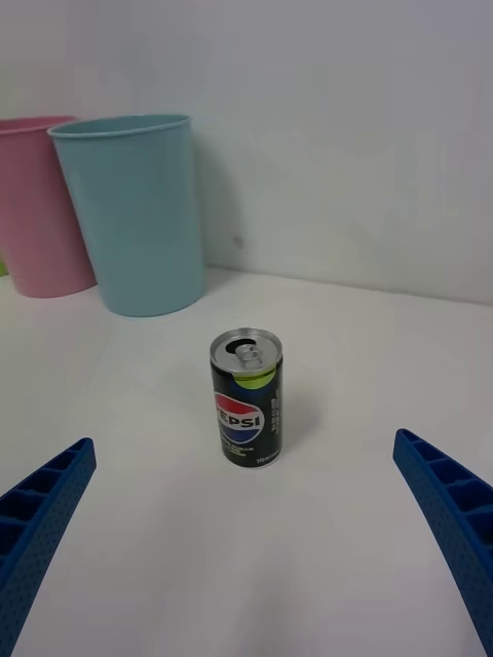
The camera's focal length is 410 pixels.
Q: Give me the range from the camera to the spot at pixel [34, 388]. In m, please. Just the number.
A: 0.428
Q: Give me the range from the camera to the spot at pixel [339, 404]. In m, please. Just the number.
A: 0.374
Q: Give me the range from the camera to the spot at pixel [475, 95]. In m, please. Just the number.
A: 0.403
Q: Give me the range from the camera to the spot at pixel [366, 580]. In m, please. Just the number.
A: 0.247
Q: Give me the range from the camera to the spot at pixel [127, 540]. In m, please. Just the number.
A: 0.281
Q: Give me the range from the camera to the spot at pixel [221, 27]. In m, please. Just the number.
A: 0.461
